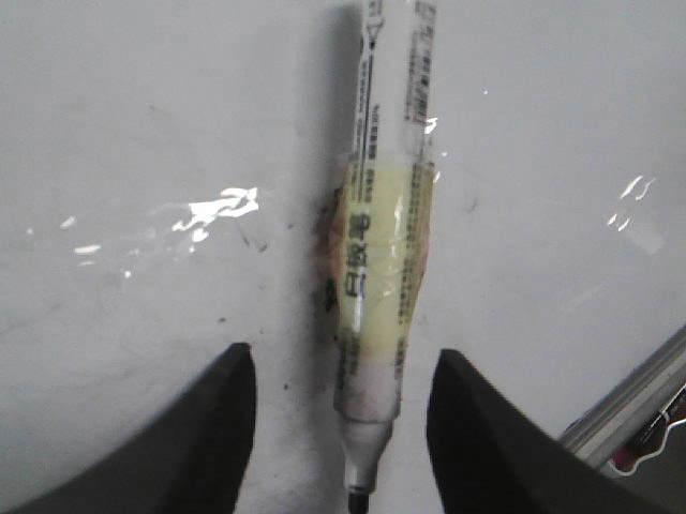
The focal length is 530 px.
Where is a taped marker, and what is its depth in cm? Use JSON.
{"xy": [383, 252], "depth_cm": 11.2}
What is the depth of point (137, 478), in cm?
6.7
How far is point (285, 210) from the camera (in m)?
0.129
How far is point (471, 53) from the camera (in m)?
0.155
